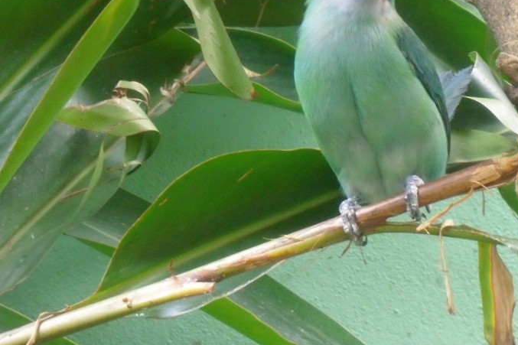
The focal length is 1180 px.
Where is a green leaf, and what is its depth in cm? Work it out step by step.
Position in the image: (224, 213)
Endpoints: (97, 292), (327, 165)
Apparent size = sqrt((327 - 97)**2 + (292 - 165)**2) = 263 px
Actual size ~ 9.8 cm
Depth = focal length * actual size / apparent size = 1180 * 9.8 / 263 = 44.0 cm
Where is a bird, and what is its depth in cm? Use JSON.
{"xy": [371, 81], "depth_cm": 45.8}
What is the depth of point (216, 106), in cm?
61.8
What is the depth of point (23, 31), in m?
0.450
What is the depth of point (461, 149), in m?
0.486
